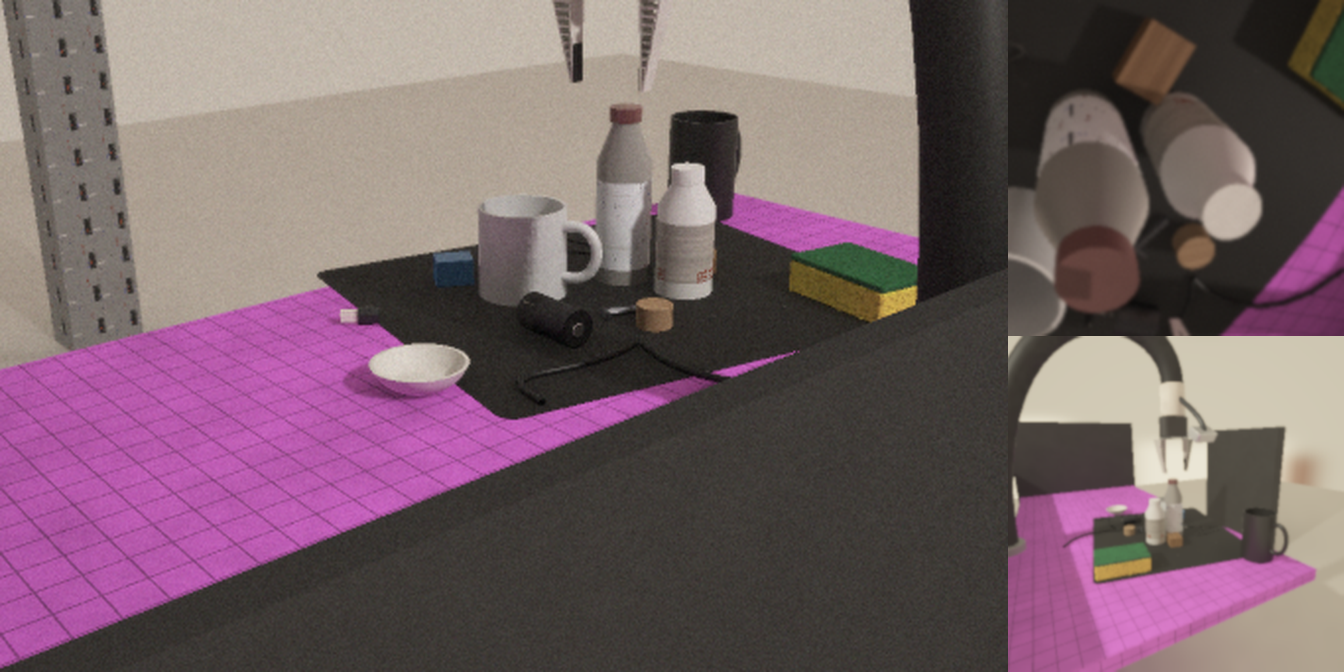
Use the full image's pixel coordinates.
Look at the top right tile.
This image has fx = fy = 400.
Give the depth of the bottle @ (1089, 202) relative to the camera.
149 millimeters
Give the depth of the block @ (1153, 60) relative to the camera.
247 millimeters
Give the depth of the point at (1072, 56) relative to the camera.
256 millimeters
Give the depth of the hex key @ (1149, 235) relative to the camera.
320 millimeters
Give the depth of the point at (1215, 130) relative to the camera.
215 millimeters
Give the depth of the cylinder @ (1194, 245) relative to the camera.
318 millimeters
